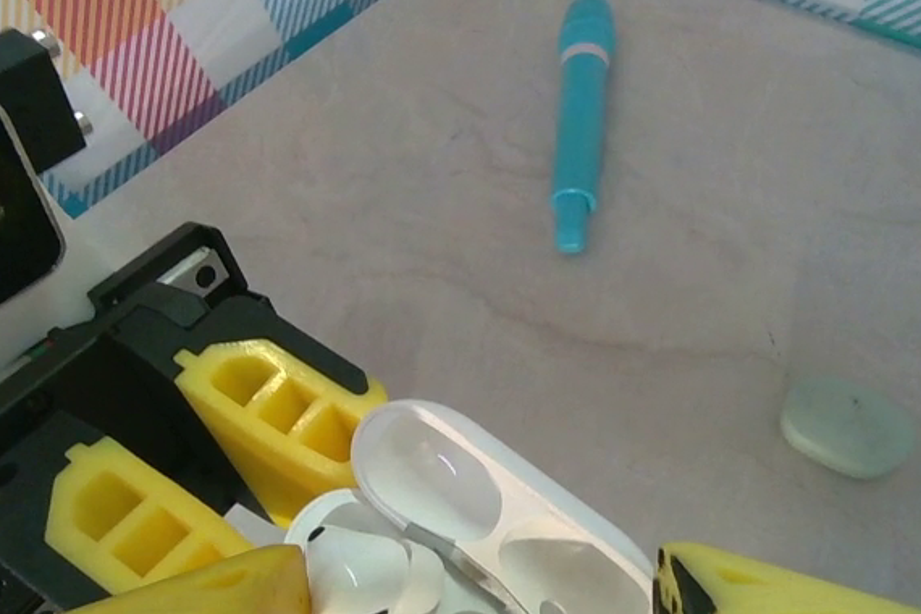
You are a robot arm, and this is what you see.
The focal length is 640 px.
**Based on this photo, does the white earbud seen at (x=367, y=579) appear left of the end effector? (Y/N)**
Y

**With the charging case seen at (x=546, y=601) as the goal, is the required motion of the white earbud seen at (x=367, y=579) to the left or to the right in the image?**
right

